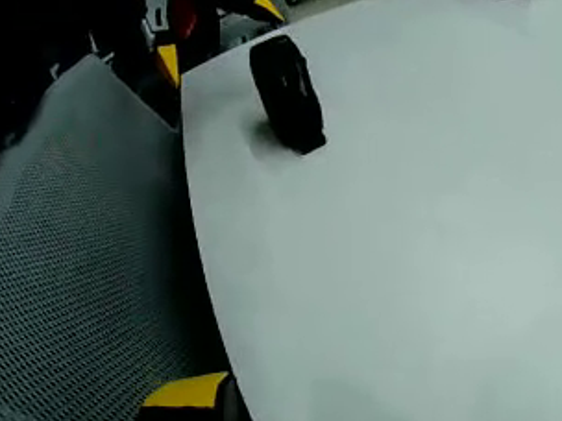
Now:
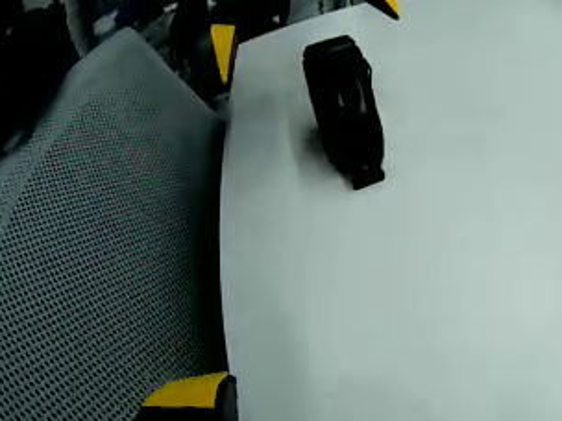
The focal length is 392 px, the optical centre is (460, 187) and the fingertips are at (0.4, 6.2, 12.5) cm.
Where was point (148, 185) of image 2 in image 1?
[123, 182]
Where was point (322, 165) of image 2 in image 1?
[272, 144]
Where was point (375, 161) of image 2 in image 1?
[317, 130]
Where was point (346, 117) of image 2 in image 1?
[290, 97]
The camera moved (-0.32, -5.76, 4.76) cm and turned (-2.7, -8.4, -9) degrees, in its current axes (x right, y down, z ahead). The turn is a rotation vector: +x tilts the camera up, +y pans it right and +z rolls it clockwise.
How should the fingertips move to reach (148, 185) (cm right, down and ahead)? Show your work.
Match in image 1: (123, 182)
Lens distortion: too large to triangulate
Estimated depth ≈ 22.9 cm
Right of the camera ≈ -23.7 cm
Down from the camera ≈ -0.2 cm
From the fingertips = (right, down, depth) - fingertips = (-23.7, -0.2, 22.9) - (0.4, 6.2, 12.5) = (-24.1, -6.4, 10.4) cm
Between the fingers? no
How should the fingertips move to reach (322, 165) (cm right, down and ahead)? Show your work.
Match in image 1: (272, 144)
Lens distortion: too large to triangulate
Estimated depth ≈ 29.1 cm
Right of the camera ≈ -10.7 cm
Down from the camera ≈ -1.8 cm
From the fingertips = (right, down, depth) - fingertips = (-10.7, -1.8, 29.1) - (0.4, 6.2, 12.5) = (-11.1, -8.0, 16.6) cm
Between the fingers? no
